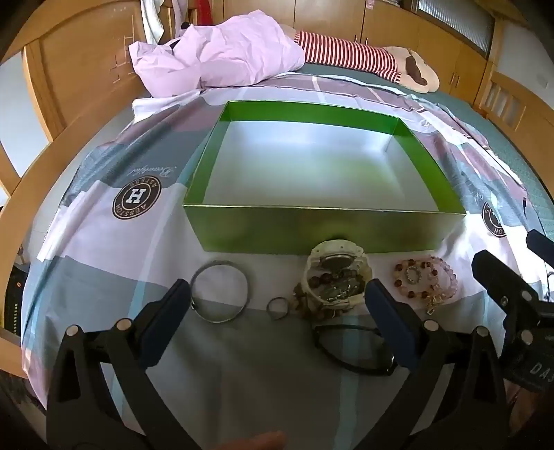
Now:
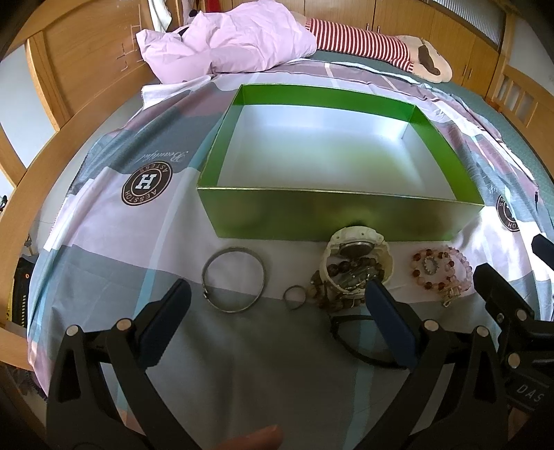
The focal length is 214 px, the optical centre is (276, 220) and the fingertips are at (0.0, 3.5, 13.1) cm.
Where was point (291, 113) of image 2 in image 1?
[277, 129]
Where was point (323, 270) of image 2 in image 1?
[304, 283]
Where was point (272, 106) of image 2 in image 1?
[258, 122]
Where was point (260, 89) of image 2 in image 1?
[247, 106]
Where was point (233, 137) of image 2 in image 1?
[219, 154]
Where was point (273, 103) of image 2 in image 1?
[259, 119]
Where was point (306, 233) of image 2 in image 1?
[288, 247]
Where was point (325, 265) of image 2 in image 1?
[306, 277]
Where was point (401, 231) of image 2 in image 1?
[383, 242]
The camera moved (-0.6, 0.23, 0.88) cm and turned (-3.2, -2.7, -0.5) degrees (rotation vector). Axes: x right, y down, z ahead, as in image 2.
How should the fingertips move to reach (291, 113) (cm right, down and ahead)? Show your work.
Same point in image 1: (277, 129)
Lens distortion: small
Without the rotation = (277, 129) rotated by (3.2, 2.7, 0.5) degrees = (288, 114)
Parallax in x = 288 - 291 = -3 px, too small to triangulate
Estimated depth ≈ 28.9 cm
Right of the camera ≈ 2.2 cm
Down from the camera ≈ -15.9 cm
From the fingertips = (right, down, depth) - fingertips = (2.2, -15.9, 28.9) - (0.0, 3.5, 13.1) = (2.2, -19.4, 15.8) cm
If I closed now, would that point be between the fingertips? no
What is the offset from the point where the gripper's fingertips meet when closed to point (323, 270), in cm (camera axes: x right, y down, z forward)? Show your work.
Same point in image 1: (304, 283)
Lens distortion: small
Without the rotation = (304, 283) rotated by (3.2, 2.7, 0.5) degrees = (313, 271)
Parallax in x = 313 - 323 = -10 px
Pixels from centre = 313 - 276 = 37 px
Depth = (focal length * move right - pixels from centre * move ahead) / parallax = (214 * (-0.6) - 37 * 0.88) / (-10) = (-128.4 - 32.56) / (-10) = -160.96 / (-10) = 16.1 cm
Right of the camera ≈ 3.7 cm
Down from the camera ≈ 3.9 cm
From the fingertips = (right, down, depth) - fingertips = (3.7, 3.9, 16.1) - (0.0, 3.5, 13.1) = (3.7, 0.4, 3.0) cm
If I closed now, would that point be between the fingertips? no
